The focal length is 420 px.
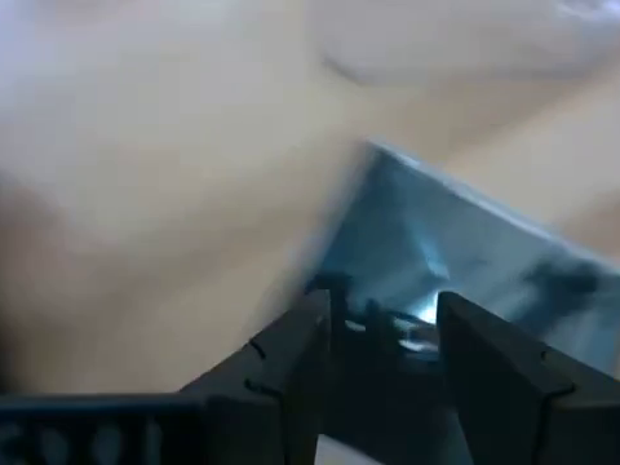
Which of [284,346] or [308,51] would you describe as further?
[308,51]

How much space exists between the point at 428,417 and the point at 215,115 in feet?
0.555

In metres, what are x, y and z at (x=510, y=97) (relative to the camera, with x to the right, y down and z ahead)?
(0.099, -0.067, 0.197)

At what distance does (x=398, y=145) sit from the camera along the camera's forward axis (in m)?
0.197

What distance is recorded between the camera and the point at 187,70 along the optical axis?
0.688ft

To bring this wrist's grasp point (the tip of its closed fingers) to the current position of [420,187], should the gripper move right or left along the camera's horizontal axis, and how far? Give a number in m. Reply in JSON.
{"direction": "right", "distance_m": 0.032}

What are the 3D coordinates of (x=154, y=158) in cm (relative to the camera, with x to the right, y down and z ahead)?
(-7.2, -3.5, 20.3)

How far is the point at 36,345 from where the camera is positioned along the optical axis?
19.2 cm

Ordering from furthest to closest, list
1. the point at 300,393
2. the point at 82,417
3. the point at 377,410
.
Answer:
the point at 377,410 > the point at 300,393 > the point at 82,417

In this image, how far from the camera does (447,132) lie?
0.196m

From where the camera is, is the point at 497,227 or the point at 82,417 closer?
the point at 82,417

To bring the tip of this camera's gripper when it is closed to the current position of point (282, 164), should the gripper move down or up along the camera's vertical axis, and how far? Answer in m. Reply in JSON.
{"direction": "up", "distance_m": 0.052}

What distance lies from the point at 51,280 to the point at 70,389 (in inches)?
1.90

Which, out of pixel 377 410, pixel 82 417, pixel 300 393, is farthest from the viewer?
pixel 377 410

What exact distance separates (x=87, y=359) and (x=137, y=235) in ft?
0.189

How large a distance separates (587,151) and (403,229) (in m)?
0.098

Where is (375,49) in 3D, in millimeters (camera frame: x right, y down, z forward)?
(33, -91, 206)

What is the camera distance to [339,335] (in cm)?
18.4

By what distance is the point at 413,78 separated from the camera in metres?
0.202

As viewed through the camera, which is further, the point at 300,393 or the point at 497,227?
the point at 497,227

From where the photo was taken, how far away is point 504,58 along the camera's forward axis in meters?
0.201

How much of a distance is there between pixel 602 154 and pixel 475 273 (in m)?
0.087

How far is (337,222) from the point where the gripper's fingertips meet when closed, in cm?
8.8

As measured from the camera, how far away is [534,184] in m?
0.190

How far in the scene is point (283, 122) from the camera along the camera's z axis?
0.202 metres

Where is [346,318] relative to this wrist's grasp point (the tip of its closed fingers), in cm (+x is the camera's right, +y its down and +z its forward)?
(-0.4, 1.8, 7.7)

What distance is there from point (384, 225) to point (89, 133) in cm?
14.6
